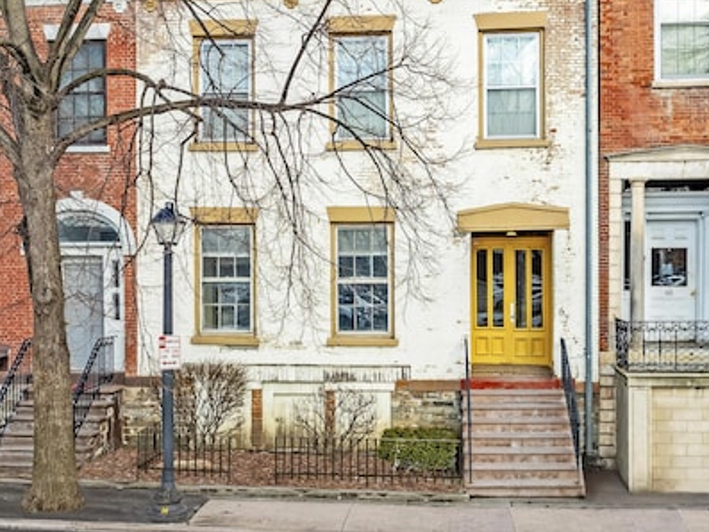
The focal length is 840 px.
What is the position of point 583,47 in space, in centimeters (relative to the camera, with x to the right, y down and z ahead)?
(403, -385, 1469)

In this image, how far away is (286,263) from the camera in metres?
15.6

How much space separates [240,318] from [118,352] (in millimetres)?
2387

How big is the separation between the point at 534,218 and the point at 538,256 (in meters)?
1.01

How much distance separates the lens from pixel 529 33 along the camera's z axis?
49.1 feet

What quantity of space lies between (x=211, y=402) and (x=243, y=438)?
955mm

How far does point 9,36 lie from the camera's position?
36.7ft

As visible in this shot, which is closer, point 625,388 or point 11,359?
point 625,388

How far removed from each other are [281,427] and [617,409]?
588 centimetres

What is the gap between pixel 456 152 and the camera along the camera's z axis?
590 inches

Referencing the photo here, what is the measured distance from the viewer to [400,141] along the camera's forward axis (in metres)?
15.1

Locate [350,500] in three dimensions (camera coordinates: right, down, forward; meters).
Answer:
(-0.05, 3.29, 11.99)

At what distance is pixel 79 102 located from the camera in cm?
1608

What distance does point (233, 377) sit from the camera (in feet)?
49.9

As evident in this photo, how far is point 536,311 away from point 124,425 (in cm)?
790

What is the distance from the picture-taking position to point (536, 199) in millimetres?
14862

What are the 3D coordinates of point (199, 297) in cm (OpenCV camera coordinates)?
(-289, 58, 1577)

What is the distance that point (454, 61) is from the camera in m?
14.9

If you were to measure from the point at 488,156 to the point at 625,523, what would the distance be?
21.9 ft
